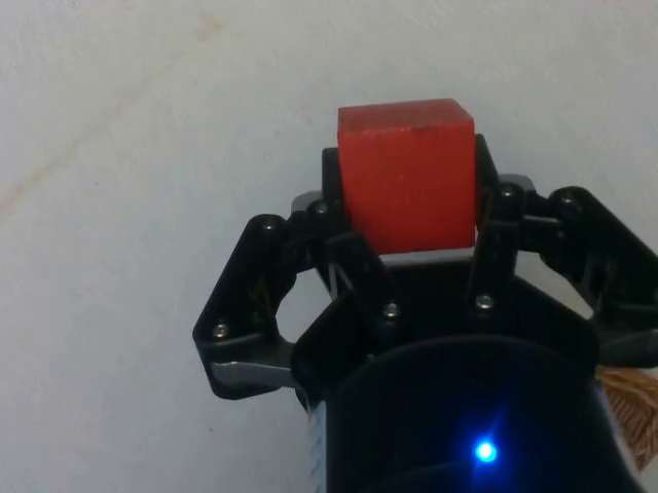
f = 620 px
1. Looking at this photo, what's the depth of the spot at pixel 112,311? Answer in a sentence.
The spot at pixel 112,311 lies at roughly 50.4cm from the camera.
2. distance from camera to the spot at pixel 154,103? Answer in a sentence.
The picture puts the spot at pixel 154,103 at a depth of 43.1cm.
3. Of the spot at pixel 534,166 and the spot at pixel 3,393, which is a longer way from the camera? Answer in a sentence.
Between the spot at pixel 534,166 and the spot at pixel 3,393, the one lying at greater depth is the spot at pixel 3,393.
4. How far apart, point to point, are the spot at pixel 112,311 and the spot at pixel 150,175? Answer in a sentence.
The estimated distance from the spot at pixel 150,175 to the spot at pixel 112,311 is 12.4cm.
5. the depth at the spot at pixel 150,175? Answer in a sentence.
The spot at pixel 150,175 has a depth from the camera of 45.2cm.
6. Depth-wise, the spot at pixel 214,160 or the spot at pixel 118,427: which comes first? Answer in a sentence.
Of the spot at pixel 214,160 and the spot at pixel 118,427, the lower depth value goes to the spot at pixel 214,160.
